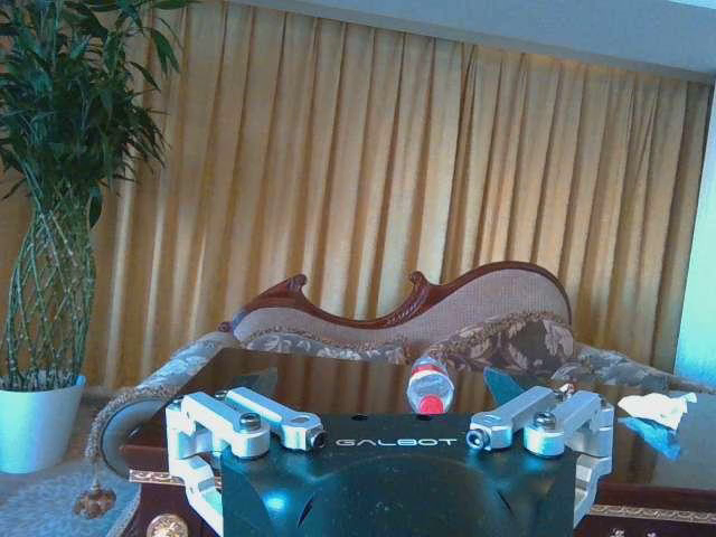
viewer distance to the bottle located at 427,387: 0.67 metres.
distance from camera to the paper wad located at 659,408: 0.75 metres.
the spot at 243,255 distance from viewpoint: 2.58 metres.
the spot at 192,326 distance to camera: 2.57 metres.
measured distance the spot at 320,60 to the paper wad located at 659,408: 2.44 metres.
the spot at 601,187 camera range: 2.79 metres.
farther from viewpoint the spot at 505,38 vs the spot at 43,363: The spot at 505,38.
